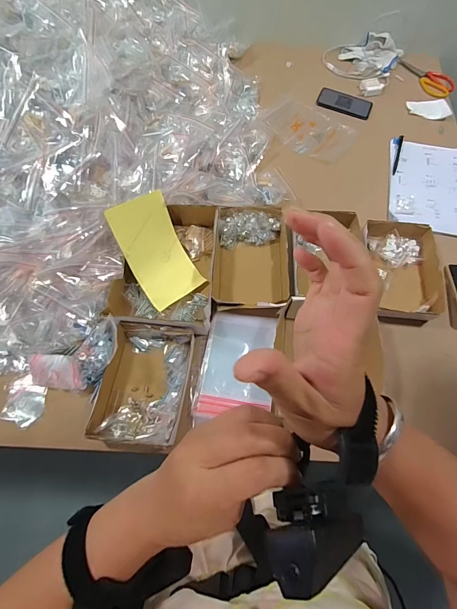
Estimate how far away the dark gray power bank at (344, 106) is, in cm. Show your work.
Opposite edges: (318, 96), (370, 112)
True size parallel to the image plane ≈ 16.8 cm
Size in pixels = √((370 - 318)² + (112 - 96)²) = 54 px
Focal length ≈ 340 px
Depth = focal length · true size / size in pixels = 340 · 16.8 / 54 = 105.8 cm
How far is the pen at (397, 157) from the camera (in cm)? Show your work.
Opposite edges: (401, 135), (392, 175)
True size parallel to the image plane ≈ 11.4 cm
Size in pixels = √((401 - 392)² + (175 - 135)²) = 41 px
Depth = focal length · true size / size in pixels = 340 · 11.4 / 41 = 94.5 cm
